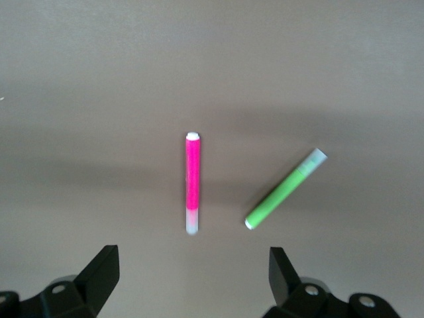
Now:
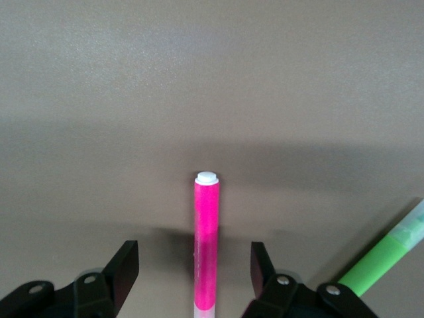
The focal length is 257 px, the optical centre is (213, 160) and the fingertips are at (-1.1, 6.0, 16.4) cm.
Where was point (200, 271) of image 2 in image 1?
[189, 189]
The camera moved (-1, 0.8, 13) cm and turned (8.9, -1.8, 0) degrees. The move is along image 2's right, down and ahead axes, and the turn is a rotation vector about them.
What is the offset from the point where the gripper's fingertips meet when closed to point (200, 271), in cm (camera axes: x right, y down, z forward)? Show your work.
In image 1: (189, 189)
Lens distortion: small
Corrected for the turn = (189, 189) rotated by (-8.9, 1.8, 0) degrees = (197, 230)
Shift in y = 230 − 271 = -41 px
Pixels from centre = 230 − 160 = 70 px
Depth = (focal length × move down − pixels from centre × move ahead) ÷ shift = (257 × 0.8 − 70 × 13) ÷ (-41) = (205.6 − 910) ÷ (-41) = -704.4 ÷ (-41) = 17.2 cm
Right of the camera = (x − centre x) × depth ÷ focal length = (200 − 213) × 17.2 ÷ 257 = -0.9 cm
Down from the camera = (y − centre y) × depth ÷ focal length = (271 − 160) × 17.2 ÷ 257 = 7.4 cm
From the fingertips = (right, down, depth) − fingertips = (-0.9, 7.4, 17.2) − (-1.1, 6.0, 16.4) = (0.2, 1.4, 0.8) cm
Would the fingertips close on that exact spot? maybe
